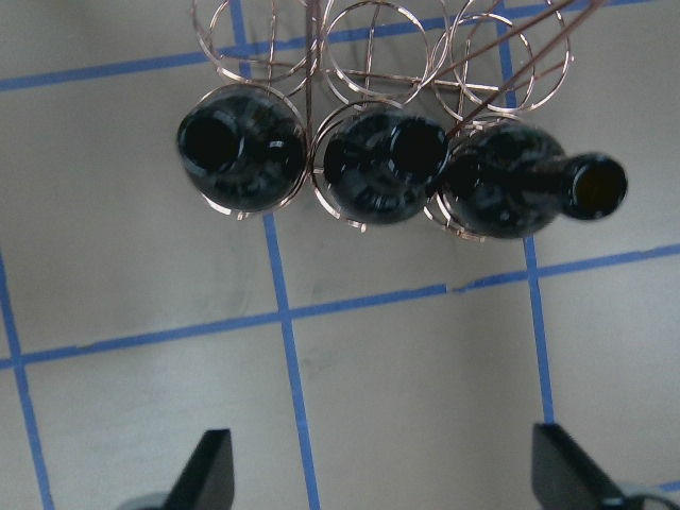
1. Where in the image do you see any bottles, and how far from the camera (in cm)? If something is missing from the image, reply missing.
(384, 171), 22.7 centimeters
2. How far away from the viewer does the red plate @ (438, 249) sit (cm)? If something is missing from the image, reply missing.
missing
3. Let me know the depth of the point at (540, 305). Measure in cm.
roughly 47.1 centimeters
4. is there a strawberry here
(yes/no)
no
